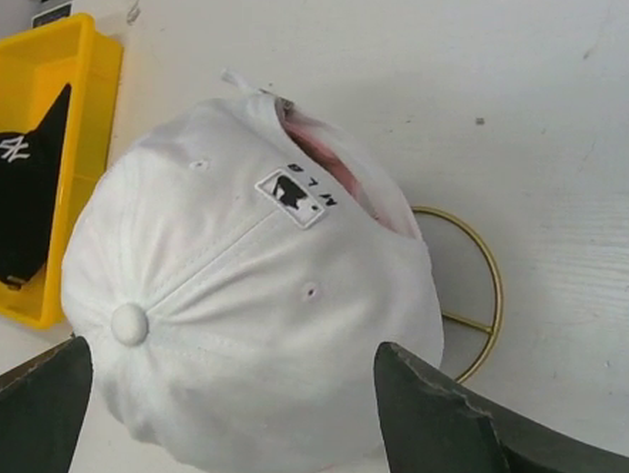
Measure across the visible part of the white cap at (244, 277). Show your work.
Physical span ≈ 18.7 cm
Opposite edges: (183, 115), (318, 470)
Span in pixels = √((318 − 183)² + (470 − 115)²) = 380 px
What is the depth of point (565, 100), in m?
0.360
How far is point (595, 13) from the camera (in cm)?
35.2
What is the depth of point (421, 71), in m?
0.427
